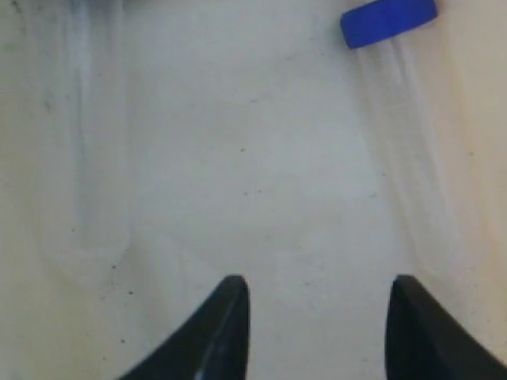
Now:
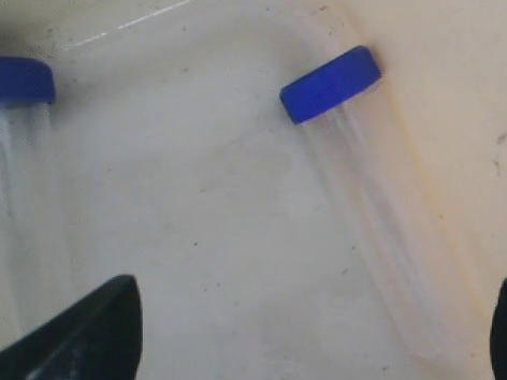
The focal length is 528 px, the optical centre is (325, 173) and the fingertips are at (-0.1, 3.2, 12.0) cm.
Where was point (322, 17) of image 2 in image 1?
out of view
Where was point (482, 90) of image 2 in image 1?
out of view
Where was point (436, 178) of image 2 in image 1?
[478, 115]
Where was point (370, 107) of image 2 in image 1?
[422, 43]
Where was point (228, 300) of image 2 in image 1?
[265, 206]
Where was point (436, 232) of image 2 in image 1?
[465, 167]
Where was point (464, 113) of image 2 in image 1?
out of view
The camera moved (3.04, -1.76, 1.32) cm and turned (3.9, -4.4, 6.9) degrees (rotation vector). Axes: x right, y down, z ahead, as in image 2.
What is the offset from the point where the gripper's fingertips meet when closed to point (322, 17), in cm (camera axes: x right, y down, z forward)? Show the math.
Match in image 1: out of view, so can't triangulate
Depth ~ 18.4 cm
Right of the camera = (x - centre x) * depth / focal length = (322 - 325) * 18.4 / 528 = -0.1 cm
Down from the camera = (y - centre y) * depth / focal length = (17 - 173) * 18.4 / 528 = -5.4 cm
From the fingertips = (right, down, depth) - fingertips = (-0.1, -5.4, 18.4) - (-0.1, 3.2, 12.0) = (0.0, -8.6, 6.4) cm
Between the fingers? no
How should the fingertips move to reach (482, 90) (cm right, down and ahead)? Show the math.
Match in image 1: out of view, so can't triangulate
Depth ~ 12.3 cm
Right of the camera = (x - centre x) * depth / focal length = (482 - 325) * 12.3 / 528 = 3.7 cm
Down from the camera = (y - centre y) * depth / focal length = (90 - 173) * 12.3 / 528 = -1.9 cm
From the fingertips = (right, down, depth) - fingertips = (3.7, -1.9, 12.3) - (-0.1, 3.2, 12.0) = (3.8, -5.1, 0.3) cm
Between the fingers? no
